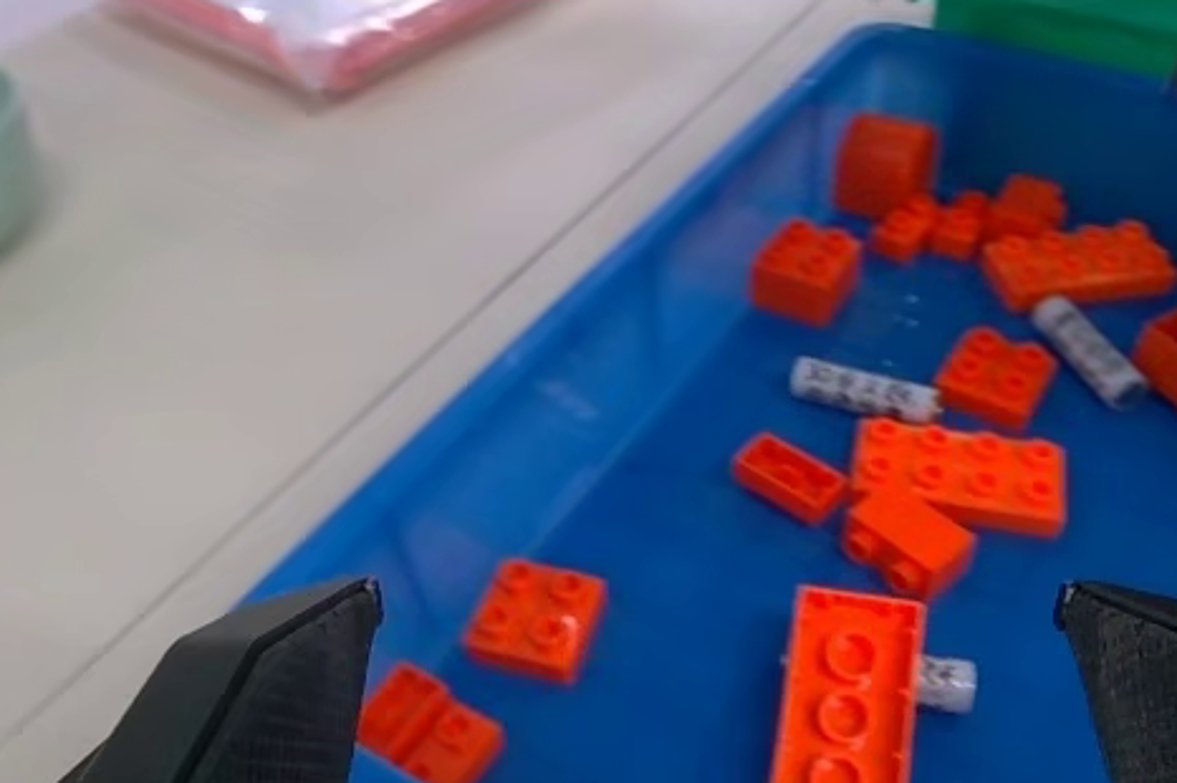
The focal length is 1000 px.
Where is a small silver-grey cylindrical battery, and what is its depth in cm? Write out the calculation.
Position in the image: (1064, 324)
Endpoints: (1043, 304), (1137, 403)
Apparent size = √((1137 − 1043)² + (403 − 304)²) = 137 px
Real size ≈ 4.6 cm
Distance = focal length × real size / apparent size = 1000 × 4.6 / 137 = 33.6 cm
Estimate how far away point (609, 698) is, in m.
0.258
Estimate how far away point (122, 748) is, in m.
0.065
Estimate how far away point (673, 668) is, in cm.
26.4
